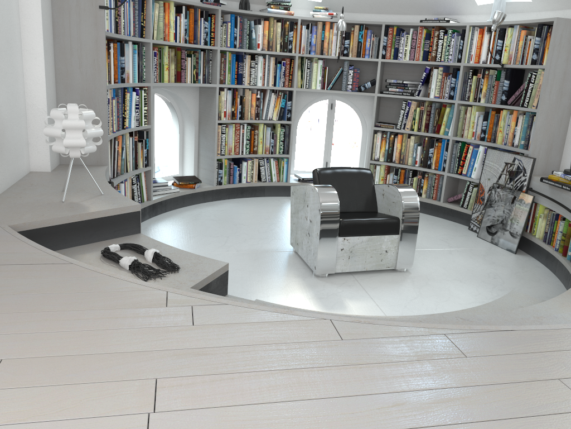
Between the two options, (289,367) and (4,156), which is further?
(4,156)

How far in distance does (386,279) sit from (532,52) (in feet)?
8.42

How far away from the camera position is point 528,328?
1.66 meters

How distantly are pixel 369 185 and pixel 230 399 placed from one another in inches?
123

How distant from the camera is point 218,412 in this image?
3.81ft

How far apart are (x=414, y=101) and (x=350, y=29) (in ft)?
3.84

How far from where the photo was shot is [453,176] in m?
5.31

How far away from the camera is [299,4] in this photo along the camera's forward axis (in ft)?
18.6

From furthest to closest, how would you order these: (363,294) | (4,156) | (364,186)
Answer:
(364,186) > (363,294) > (4,156)

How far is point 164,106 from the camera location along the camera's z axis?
84.1ft

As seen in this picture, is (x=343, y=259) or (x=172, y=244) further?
(x=172, y=244)

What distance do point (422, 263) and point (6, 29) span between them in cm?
339

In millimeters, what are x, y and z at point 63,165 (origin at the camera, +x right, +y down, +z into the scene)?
(-1630, -250, 3635)

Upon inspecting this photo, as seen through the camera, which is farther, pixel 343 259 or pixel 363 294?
pixel 343 259

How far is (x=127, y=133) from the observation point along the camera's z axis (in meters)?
4.30

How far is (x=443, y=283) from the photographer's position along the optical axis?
12.2ft

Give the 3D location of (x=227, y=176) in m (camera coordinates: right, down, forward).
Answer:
(-0.66, -0.27, 5.63)

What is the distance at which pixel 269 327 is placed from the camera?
1556 millimetres

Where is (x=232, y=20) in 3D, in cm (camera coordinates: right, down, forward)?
(-55, -188, 520)

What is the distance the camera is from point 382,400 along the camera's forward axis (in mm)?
1242

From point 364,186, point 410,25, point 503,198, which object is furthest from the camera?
point 410,25

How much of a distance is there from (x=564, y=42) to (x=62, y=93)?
162 inches

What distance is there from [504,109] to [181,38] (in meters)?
3.22
